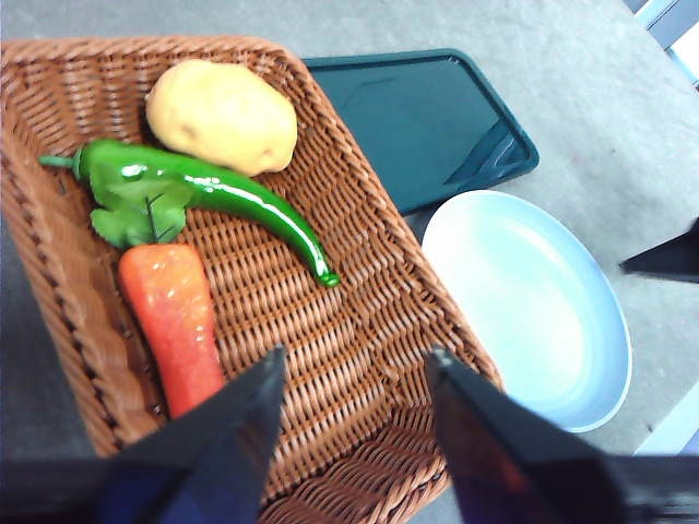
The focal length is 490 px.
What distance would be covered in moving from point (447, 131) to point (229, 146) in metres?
0.254

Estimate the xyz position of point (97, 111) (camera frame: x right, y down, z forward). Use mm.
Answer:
(-157, -91, 301)

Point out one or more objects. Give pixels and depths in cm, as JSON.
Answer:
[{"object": "potato", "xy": [221, 116], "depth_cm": 28.6}, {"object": "carrot", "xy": [173, 323], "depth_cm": 24.3}, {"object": "slim green pepper", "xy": [220, 195], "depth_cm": 29.7}, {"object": "wicker basket", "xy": [371, 329], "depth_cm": 32.1}, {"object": "dark tray", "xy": [421, 121], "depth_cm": 47.1}]

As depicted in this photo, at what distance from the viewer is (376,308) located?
12.58 inches

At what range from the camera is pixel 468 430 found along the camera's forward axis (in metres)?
0.085

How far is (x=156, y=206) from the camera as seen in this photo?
0.282 m

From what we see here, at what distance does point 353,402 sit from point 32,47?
27.2cm

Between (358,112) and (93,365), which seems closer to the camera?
(93,365)

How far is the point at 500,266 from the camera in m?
0.425

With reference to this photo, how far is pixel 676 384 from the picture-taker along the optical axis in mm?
449

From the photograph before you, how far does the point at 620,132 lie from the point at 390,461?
0.685 m

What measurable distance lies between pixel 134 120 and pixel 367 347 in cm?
20.8

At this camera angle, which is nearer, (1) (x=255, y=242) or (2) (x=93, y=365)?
(2) (x=93, y=365)

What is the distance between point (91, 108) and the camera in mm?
298

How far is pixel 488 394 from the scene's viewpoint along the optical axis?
0.088 meters

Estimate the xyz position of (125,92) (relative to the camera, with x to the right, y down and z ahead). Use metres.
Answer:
(-0.142, -0.104, 0.304)

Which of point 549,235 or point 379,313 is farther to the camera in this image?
point 549,235

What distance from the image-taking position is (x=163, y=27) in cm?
39.7
